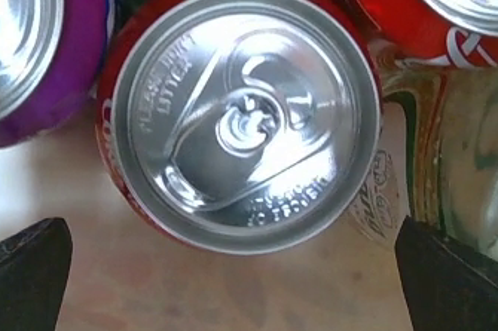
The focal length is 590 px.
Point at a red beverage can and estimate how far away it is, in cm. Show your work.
Pixel: (240, 97)
Endpoints: (98, 111), (379, 111)
Apparent span = 379 - 98 = 281 px
Physical span: about 5.8 cm
Distance from the camera = focal length * physical span / apparent span = 590 * 5.8 / 281 = 12.2 cm
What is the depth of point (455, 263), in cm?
11.3
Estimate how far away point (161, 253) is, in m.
0.236
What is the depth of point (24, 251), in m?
0.121
